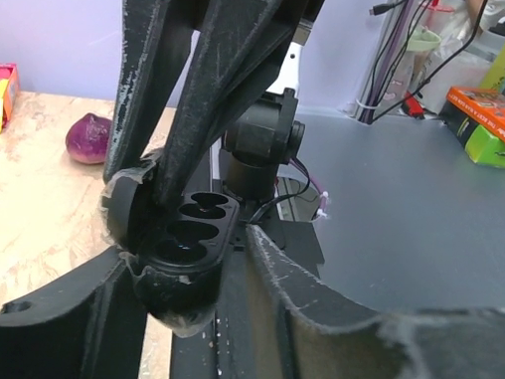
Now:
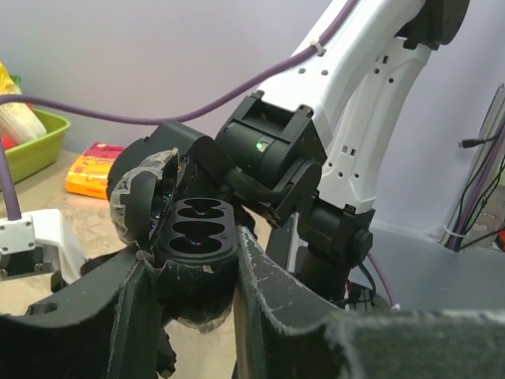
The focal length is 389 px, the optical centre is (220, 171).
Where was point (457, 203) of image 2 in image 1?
[369, 74]
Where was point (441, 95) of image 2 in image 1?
out of view
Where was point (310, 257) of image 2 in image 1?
[235, 162]
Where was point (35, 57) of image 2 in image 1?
out of view
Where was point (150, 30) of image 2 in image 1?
out of view
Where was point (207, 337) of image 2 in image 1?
hidden
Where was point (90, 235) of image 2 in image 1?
out of view
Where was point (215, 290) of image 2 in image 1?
on the gripper
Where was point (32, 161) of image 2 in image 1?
out of view
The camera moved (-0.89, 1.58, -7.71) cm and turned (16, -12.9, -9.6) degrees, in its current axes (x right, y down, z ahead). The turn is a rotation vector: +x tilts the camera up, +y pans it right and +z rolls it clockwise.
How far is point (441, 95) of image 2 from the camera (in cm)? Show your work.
Same point in image 1: out of view, so can't triangulate
Depth by eye ≈ 67.8 cm
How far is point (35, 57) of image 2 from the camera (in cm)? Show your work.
Same point in image 1: out of view, so can't triangulate
Depth by eye ≈ 84.0 cm
